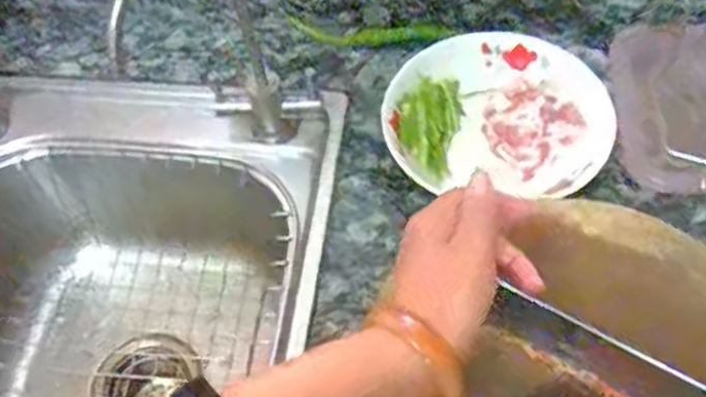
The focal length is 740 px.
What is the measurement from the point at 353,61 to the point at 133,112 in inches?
8.56

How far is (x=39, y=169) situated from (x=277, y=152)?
233 mm

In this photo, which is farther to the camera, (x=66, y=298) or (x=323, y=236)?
(x=66, y=298)

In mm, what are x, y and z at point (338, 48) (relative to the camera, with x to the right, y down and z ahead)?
(-15, -147, 727)

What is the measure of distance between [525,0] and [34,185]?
1.625ft

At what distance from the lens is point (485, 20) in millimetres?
701

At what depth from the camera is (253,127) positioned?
2.185 feet

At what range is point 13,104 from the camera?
712mm

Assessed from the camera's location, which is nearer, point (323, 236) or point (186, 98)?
point (323, 236)

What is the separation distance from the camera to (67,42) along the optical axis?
0.744m

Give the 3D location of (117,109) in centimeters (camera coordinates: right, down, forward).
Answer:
(-22.7, -8.6, 71.3)

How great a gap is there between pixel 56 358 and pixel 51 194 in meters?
0.165

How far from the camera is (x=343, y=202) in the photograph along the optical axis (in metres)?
0.615

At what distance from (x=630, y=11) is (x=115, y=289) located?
0.565 metres

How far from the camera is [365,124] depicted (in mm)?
661

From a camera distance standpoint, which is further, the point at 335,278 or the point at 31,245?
the point at 31,245

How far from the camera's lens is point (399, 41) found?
72.6 cm

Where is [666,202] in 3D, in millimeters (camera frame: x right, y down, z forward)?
(249, 3, 585)

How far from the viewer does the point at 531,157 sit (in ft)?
1.972

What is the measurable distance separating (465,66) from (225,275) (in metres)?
0.326

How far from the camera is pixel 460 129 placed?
2.099ft
